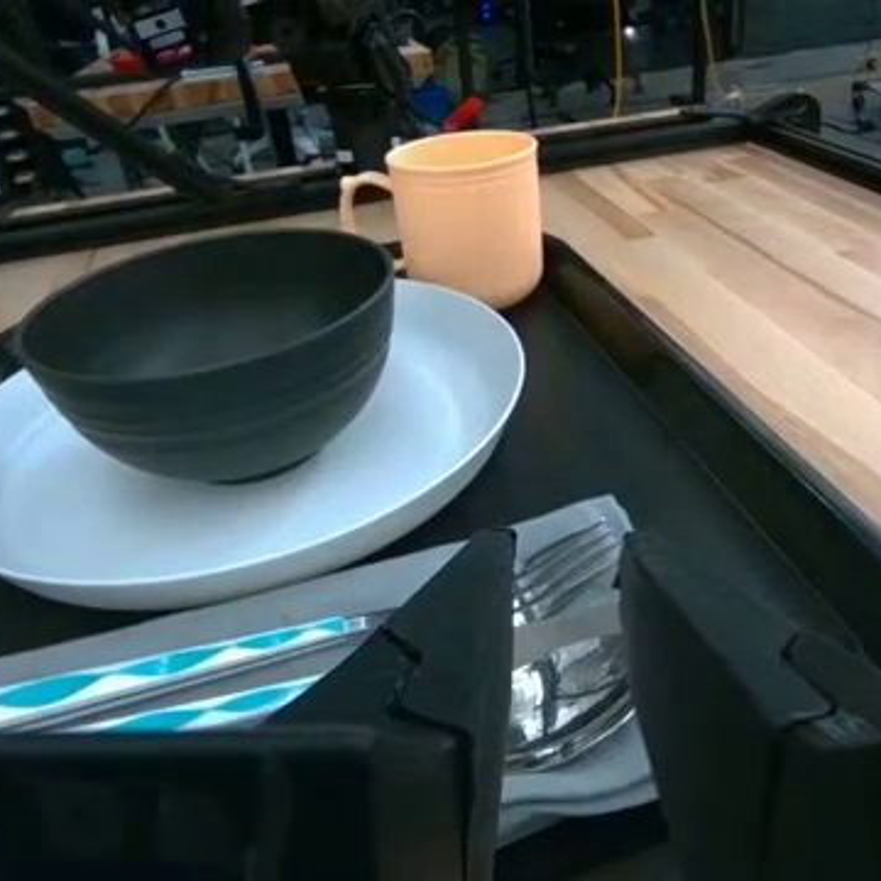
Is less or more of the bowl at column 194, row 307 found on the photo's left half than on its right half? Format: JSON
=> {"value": "more"}
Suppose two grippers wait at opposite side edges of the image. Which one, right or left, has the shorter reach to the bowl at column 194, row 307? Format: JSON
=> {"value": "left"}
